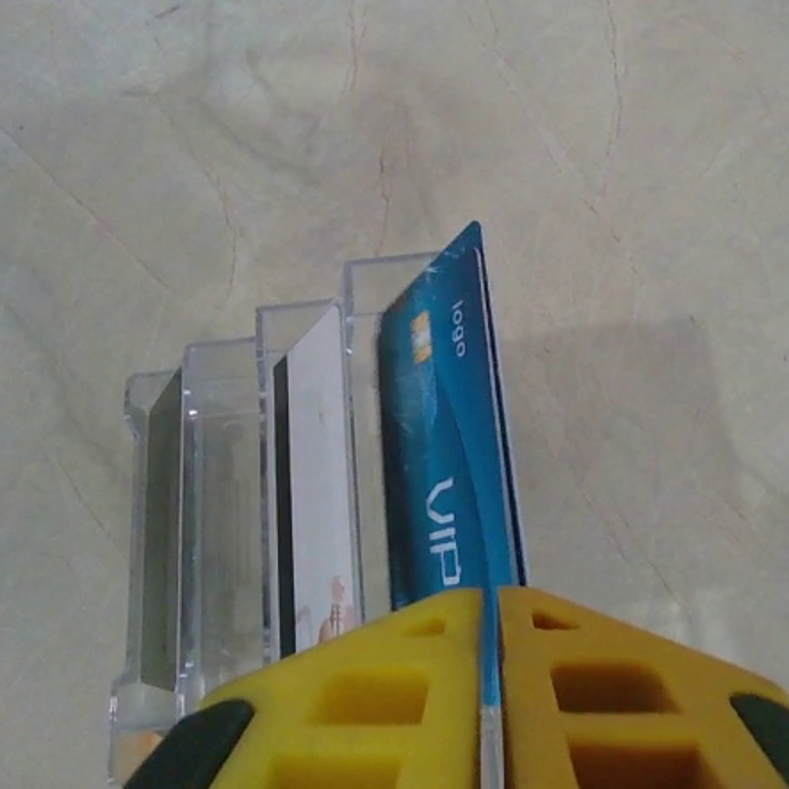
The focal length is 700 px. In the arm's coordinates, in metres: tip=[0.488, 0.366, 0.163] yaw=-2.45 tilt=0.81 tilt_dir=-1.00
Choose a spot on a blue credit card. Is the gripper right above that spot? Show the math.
Blue credit card: at (444, 451)
Where the gripper would land: (435, 621)
Gap right in the picture ≈ -0.004 m
Gap up in the picture ≈ 0.033 m
Picture right, in the arm's axes = (cos(yaw), sin(yaw)) = (cos(-2.45), sin(-2.45)) = (-0.770, -0.638)
Picture up, in the arm's axes = (-sin(yaw), cos(yaw)) = (0.638, -0.770)
Move = gap right · picture right + gap up · picture up = -0.004 · (-0.770, -0.638) + 0.033 · (0.638, -0.770) = (0.024, -0.023) m
New position = tip + move = (0.488, 0.366) + (0.024, -0.023) = (0.512, 0.343) m
Length of the move = √(0.024² + (-0.023)²) = 0.033 m
Lined up (within 0.02 m)? 0.033 ≥ 0.02, so no
